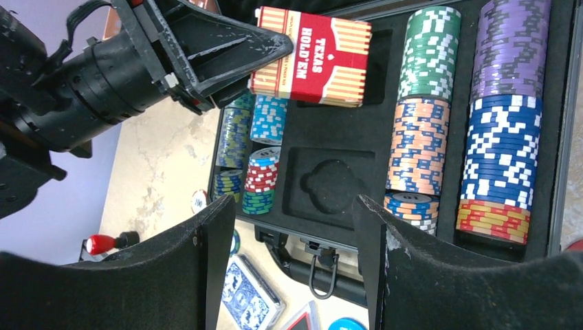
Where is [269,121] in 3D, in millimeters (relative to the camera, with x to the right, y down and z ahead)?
(-28, -49, 302)

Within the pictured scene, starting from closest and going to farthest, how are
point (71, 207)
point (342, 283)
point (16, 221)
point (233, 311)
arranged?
point (342, 283)
point (233, 311)
point (16, 221)
point (71, 207)

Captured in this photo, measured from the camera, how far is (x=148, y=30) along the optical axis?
21.2 cm

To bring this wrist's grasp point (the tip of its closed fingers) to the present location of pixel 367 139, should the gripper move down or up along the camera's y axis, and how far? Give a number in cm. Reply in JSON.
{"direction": "up", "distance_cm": 4.0}

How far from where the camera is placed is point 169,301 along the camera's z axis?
0.071m

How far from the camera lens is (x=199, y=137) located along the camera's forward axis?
0.480 m

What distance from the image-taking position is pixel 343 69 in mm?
238

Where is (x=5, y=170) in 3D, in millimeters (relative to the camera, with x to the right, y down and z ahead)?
(-204, 0, 207)

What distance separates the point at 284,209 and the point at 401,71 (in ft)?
0.533

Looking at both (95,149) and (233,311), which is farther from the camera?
(95,149)

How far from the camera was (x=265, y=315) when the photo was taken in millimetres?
337

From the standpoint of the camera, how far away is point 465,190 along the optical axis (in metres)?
0.197

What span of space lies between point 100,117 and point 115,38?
2.36 inches

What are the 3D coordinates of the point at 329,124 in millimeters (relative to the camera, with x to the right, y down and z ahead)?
(30, -41, 275)

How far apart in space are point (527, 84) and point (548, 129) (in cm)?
3.1

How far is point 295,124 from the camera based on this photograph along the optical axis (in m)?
0.298

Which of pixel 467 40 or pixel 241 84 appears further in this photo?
pixel 241 84

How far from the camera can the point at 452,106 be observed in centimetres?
21.4

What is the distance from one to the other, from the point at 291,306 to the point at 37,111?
0.295m

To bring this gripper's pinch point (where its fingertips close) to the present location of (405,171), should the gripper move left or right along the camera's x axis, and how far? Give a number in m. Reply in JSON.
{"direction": "right", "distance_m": 0.079}

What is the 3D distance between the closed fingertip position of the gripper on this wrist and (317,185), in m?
0.148

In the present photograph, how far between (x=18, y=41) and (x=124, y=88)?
0.061m

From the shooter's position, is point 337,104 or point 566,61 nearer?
point 566,61

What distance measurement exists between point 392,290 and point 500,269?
0.051 m

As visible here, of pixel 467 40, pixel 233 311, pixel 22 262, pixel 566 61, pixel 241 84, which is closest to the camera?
pixel 22 262

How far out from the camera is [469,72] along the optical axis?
0.691ft

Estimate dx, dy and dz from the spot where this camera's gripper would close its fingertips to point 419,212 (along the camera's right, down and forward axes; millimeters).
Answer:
(87, 14, 58)
